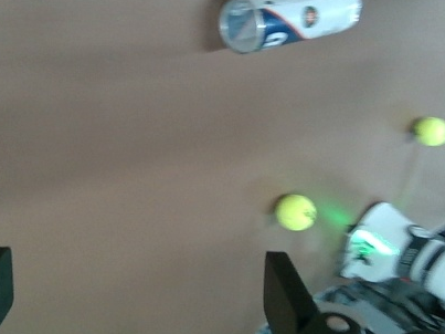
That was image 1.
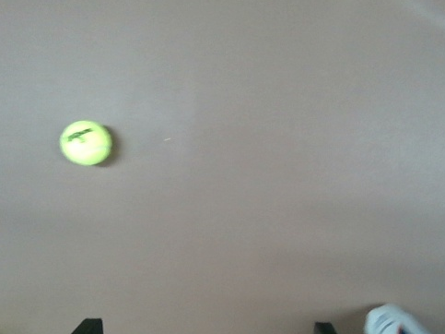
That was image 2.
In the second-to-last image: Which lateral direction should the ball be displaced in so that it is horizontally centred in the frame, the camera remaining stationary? Left
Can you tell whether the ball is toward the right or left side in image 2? Left
